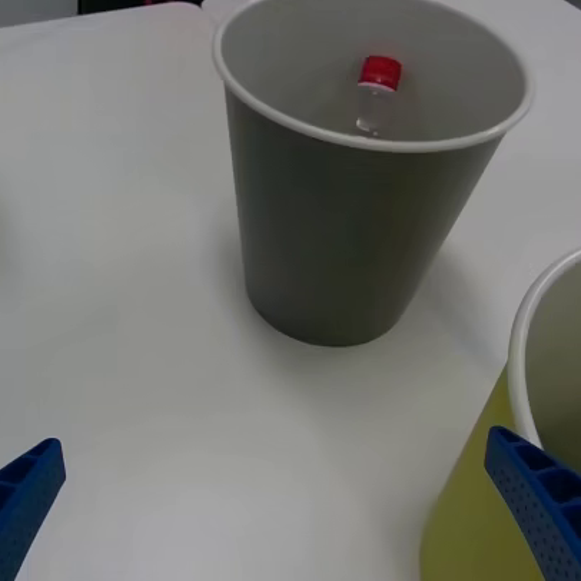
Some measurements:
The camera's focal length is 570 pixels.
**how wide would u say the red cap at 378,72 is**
3.1 centimetres

